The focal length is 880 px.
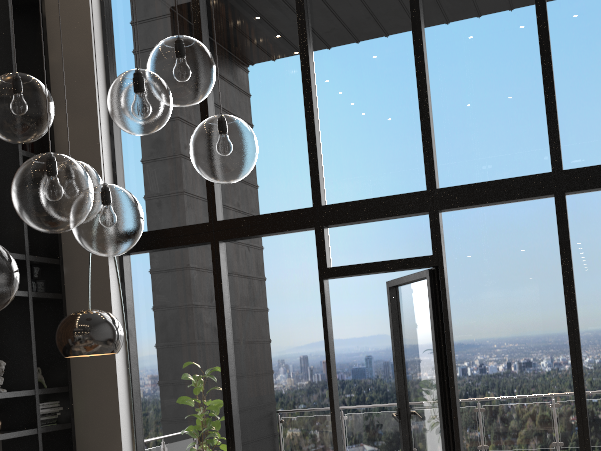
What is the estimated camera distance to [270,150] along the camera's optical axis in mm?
6863

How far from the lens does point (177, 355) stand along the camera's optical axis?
6919mm

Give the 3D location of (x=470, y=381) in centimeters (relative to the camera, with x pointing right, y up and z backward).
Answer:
(120, -111, -615)

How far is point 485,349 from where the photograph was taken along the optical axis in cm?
615

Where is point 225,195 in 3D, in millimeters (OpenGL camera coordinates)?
(-592, 230, -6944)

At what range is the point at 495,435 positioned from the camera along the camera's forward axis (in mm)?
6047

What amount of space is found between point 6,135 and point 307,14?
4.21m

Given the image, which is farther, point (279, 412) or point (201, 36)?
point (201, 36)

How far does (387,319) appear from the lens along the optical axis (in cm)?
2418

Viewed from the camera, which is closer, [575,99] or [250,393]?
[575,99]

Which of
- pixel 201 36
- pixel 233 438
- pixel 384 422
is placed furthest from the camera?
pixel 384 422

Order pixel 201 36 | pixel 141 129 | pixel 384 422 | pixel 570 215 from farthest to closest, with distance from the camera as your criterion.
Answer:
pixel 384 422
pixel 201 36
pixel 570 215
pixel 141 129

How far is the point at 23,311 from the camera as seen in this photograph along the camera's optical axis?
6555mm

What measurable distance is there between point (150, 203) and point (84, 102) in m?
0.96

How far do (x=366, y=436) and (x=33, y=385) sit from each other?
18.3 feet

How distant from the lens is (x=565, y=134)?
6153 millimetres

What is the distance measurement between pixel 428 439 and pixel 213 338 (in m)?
1.83

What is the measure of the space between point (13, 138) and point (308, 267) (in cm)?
386

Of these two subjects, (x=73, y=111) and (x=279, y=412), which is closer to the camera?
(x=279, y=412)

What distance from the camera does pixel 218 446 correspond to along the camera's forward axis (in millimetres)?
6716

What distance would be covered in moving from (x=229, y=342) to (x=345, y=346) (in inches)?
705

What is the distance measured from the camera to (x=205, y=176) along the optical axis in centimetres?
303

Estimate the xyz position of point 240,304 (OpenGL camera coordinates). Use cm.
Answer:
(-47, -62, -680)
